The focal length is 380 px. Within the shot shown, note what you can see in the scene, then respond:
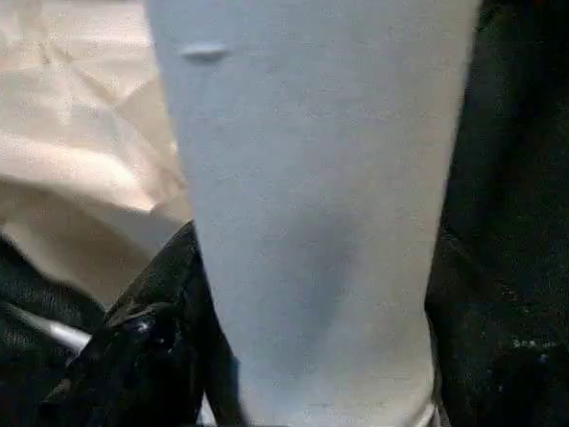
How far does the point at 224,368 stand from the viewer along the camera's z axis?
75 mm

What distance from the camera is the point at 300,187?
58 millimetres

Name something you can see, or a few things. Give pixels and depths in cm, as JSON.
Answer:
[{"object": "white tube", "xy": [308, 219], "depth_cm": 6.1}]

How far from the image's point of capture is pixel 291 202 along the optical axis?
60 mm

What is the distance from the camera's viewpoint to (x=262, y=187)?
59 mm

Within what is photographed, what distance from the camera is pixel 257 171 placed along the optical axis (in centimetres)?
5.8

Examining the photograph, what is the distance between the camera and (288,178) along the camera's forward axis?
0.190 ft

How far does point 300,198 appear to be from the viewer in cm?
5.9
